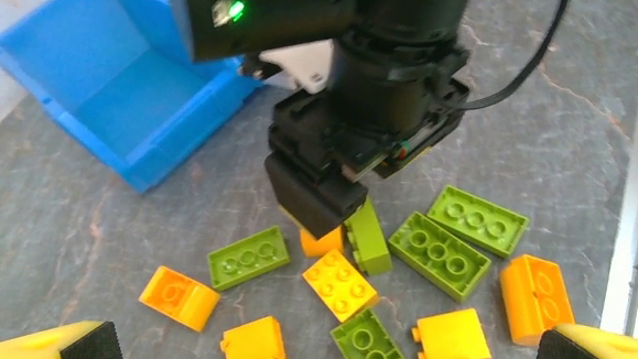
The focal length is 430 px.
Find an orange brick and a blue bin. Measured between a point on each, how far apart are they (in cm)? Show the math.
Orange brick: pixel (538, 305), depth ≈ 25.6 cm
Blue bin: pixel (99, 54), depth ≈ 52.9 cm
Offset across the image ≈ 46.4 cm
Depth offset = 52.9 − 25.6 = 27.3 cm
Total distance = √(offset across the image² + depth offset²) = √(46.4² + 27.3²) = 53.8 cm
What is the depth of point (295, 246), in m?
0.356
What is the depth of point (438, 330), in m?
0.278
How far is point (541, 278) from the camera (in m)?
0.271
